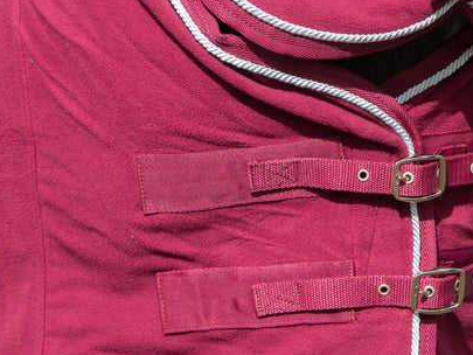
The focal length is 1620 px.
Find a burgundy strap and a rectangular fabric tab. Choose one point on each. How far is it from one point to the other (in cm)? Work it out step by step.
Burgundy strap: pixel (387, 173), depth ≈ 116.1 cm
Rectangular fabric tab: pixel (216, 178), depth ≈ 114.9 cm
Gap in the image plane ≈ 12.1 cm
Depth gap = 116.1 - 114.9 = 1.2 cm
Total distance = sqrt(gap in the image plane^2 + depth gap^2) = sqrt(12.1^2 + 1.2^2) = 12.2 cm
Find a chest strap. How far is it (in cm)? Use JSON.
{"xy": [314, 293], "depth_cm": 116.1}
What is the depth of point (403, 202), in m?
1.17
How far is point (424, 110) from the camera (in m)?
1.18
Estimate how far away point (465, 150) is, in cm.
120.0
